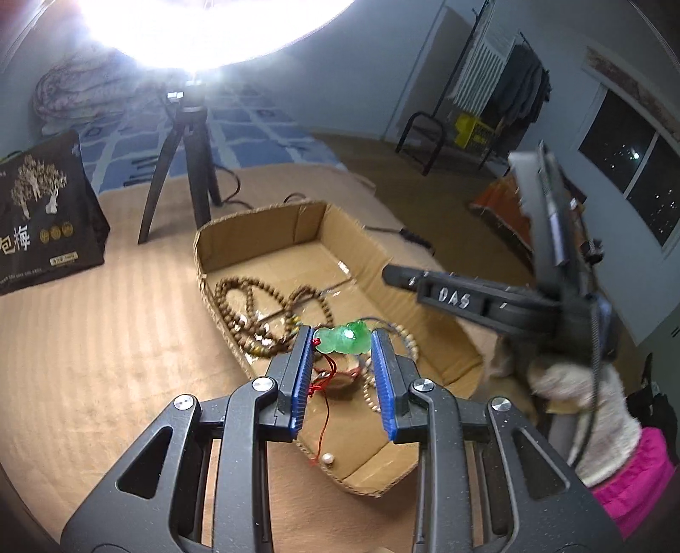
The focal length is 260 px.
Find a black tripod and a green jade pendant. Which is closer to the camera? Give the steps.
Black tripod: at (197, 162), depth ≈ 21.0 cm
Green jade pendant: at (345, 338), depth ≈ 11.9 cm
Compare the depths: 11.9 < 21.0
Closer to the camera: green jade pendant
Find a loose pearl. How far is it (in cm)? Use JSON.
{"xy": [327, 458], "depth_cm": 16.7}
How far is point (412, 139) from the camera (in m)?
2.046
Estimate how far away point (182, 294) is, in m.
0.237
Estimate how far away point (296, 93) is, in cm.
135.5
